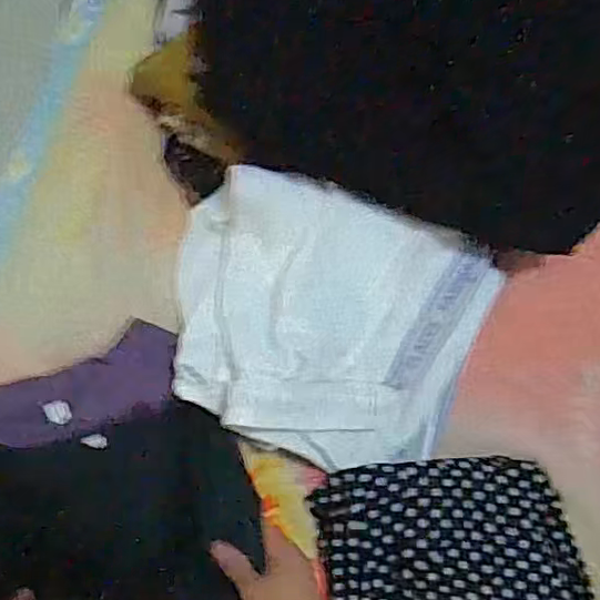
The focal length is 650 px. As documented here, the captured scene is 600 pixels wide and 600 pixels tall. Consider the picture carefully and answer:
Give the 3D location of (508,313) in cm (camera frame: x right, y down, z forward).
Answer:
(20.4, 1.7, 69.0)

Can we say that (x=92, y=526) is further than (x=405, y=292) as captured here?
No

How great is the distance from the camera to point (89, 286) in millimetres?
558

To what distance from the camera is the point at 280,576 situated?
0.509m

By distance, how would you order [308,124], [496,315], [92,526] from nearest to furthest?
[92,526], [308,124], [496,315]

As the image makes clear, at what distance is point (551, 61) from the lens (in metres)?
0.595

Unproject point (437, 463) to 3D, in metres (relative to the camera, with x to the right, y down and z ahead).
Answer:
(0.124, 0.152, 0.609)

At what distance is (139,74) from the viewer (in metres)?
0.587

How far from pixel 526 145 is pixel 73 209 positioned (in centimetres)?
39.4

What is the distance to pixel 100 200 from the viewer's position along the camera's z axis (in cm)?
58.3

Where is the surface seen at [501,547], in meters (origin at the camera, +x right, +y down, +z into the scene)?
(0.179, 0.224, 0.592)

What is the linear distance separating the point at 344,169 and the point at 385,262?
0.285ft

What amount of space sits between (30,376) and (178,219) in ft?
0.625

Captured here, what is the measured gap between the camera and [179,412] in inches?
21.68

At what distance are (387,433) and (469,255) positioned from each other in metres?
0.175

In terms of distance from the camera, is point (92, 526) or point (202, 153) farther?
point (202, 153)

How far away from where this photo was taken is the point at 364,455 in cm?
59.8

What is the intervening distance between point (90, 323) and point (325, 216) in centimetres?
22.1

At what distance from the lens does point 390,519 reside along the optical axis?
57.5cm

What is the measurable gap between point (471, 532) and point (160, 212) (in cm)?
40.1

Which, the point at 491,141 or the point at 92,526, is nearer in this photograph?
the point at 92,526

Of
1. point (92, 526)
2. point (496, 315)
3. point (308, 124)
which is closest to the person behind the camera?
point (92, 526)

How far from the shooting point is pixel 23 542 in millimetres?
483
